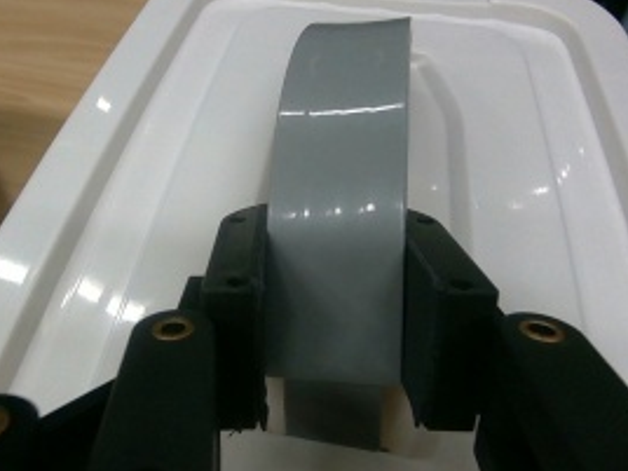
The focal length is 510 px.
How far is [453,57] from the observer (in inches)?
7.70

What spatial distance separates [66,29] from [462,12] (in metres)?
0.299

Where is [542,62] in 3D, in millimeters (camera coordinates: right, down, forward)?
(85, -65, 195)

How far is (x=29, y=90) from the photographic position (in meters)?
0.322

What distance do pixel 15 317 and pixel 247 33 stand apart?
14.1cm

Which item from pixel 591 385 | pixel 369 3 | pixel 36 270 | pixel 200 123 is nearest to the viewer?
pixel 591 385

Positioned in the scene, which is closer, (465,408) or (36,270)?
(465,408)

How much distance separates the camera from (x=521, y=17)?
0.207 m

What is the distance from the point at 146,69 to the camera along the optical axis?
169 millimetres

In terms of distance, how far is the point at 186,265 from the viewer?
12.1 cm

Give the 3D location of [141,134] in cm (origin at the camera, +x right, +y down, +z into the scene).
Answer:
(-5.6, -3.2, 15.9)

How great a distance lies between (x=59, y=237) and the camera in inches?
4.55

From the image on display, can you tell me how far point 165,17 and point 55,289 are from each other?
0.401 feet

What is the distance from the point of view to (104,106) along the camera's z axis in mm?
157

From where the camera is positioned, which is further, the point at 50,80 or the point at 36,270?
the point at 50,80

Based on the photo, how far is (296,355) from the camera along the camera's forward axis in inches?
3.67

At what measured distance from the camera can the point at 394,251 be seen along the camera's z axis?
90 millimetres

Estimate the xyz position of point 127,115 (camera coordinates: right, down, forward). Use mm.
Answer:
(-59, -38, 156)

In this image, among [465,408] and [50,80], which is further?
[50,80]

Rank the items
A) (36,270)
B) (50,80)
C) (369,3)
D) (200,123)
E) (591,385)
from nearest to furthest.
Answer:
(591,385) < (36,270) < (200,123) < (369,3) < (50,80)

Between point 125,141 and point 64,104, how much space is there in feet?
0.658

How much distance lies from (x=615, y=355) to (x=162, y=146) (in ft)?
0.430

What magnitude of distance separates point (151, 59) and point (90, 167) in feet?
0.185
